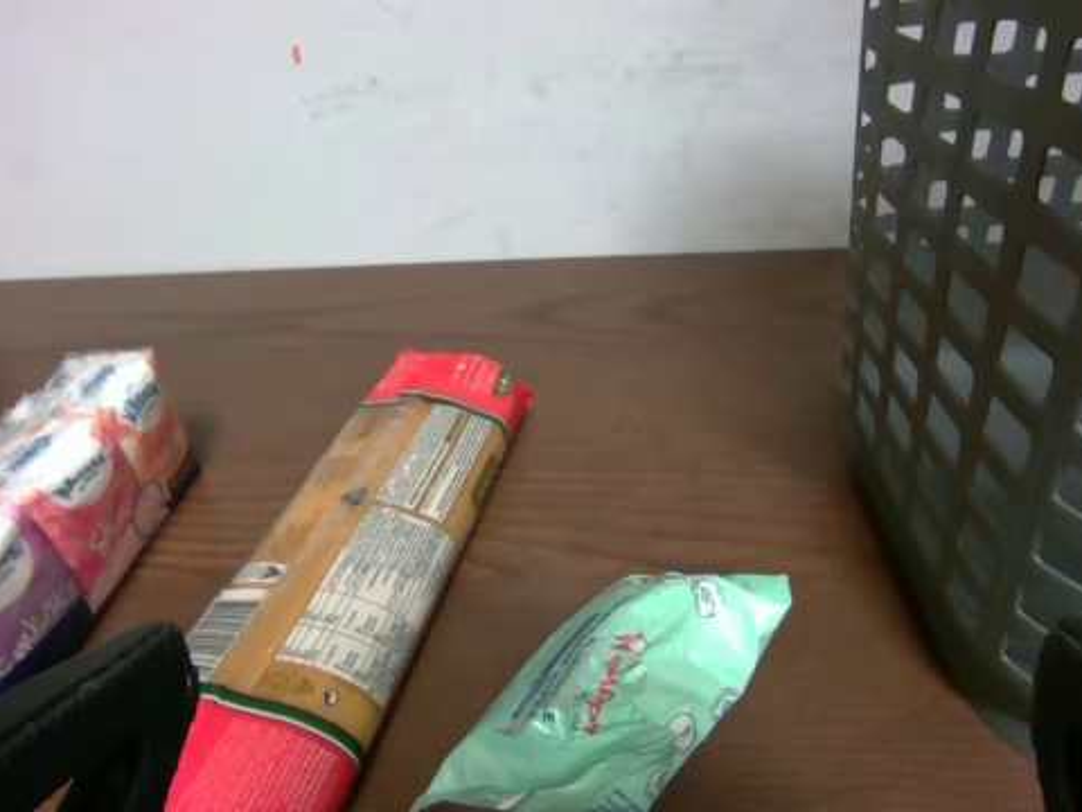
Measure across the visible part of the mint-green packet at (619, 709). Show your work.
True size ≈ 5.5 cm
Opposite edges: (543, 646), (682, 762)
Size in the image = √((682 - 543)² + (762 - 646)²) = 181 px
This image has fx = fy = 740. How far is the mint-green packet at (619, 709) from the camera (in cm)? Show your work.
Depth = focal length · true size / size in the image = 740 · 5.5 / 181 = 22.5 cm
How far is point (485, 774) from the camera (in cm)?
21.8
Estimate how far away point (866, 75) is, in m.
0.27
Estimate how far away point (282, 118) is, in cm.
55.7
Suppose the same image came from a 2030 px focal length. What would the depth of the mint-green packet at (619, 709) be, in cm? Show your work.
Depth = focal length · true size / size in the image = 2030 · 5.5 / 181 = 61.7 cm
